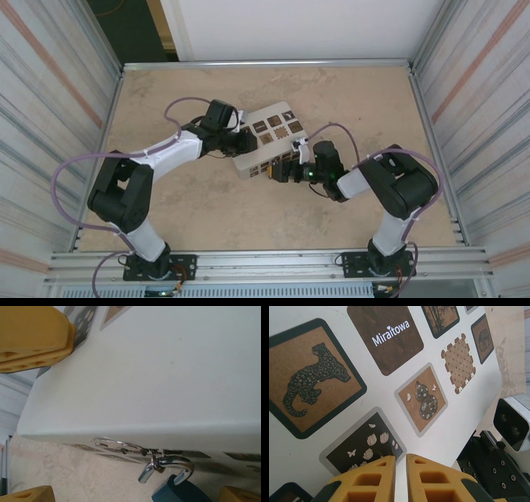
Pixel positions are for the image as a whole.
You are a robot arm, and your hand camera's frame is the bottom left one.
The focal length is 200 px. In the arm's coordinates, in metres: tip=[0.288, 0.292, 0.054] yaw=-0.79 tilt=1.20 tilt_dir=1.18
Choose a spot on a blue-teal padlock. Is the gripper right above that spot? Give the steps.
Blue-teal padlock: pixel (182, 498)
Spot straight below the gripper: (156, 500)
Error right in the picture ≈ 0.014 m
Error up in the picture ≈ -0.001 m
Picture right, in the arm's axes = (cos(yaw), sin(yaw)) = (cos(-0.79), sin(-0.79)) = (0.704, -0.710)
Picture up, in the arm's axes = (-sin(yaw), cos(yaw)) = (0.710, 0.704)
Move = error right × picture right + error up × picture up = 0.014 × (0.704, -0.710) + (-0.001) × (0.710, 0.704) = (0.009, -0.011) m
Target = tip + move = (0.288, 0.292) + (0.009, -0.011) = (0.297, 0.281) m
Length of the move = √(0.009² + (-0.011)²) = 0.014 m
Lined up (within 0.02 m)? 0.014 < 0.02, so yes
